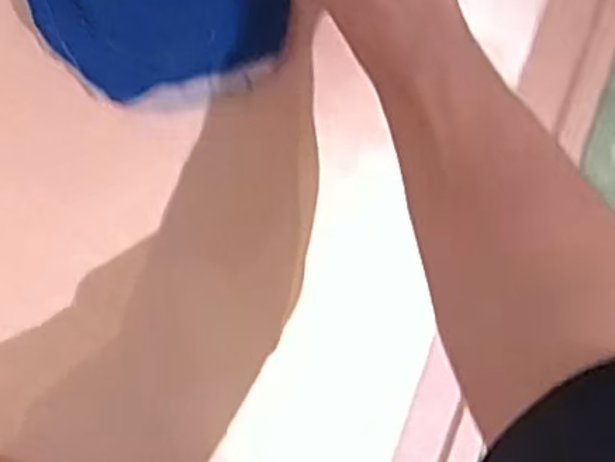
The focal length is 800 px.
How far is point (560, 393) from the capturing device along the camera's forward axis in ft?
0.965

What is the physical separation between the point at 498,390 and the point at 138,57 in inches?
10.49

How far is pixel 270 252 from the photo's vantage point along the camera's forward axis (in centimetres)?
48.6

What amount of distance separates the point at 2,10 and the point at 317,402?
0.437m

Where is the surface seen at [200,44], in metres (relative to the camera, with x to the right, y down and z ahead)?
(-0.064, -0.109, 0.470)

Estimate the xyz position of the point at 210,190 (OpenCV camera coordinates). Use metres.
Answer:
(-0.059, -0.024, 0.478)

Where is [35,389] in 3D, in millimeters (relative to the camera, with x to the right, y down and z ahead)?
(-158, 94, 446)

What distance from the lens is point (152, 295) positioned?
1.512 ft

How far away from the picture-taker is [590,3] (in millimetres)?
550

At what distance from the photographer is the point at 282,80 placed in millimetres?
486

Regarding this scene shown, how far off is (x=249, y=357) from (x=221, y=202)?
93 millimetres

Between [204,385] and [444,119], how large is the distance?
20.3cm

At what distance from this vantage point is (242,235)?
48.2 centimetres

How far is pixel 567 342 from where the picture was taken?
30.9 centimetres

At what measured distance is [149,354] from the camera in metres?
0.458

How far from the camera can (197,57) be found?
47.0cm

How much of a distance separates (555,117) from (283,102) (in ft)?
0.544

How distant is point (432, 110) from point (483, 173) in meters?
0.041
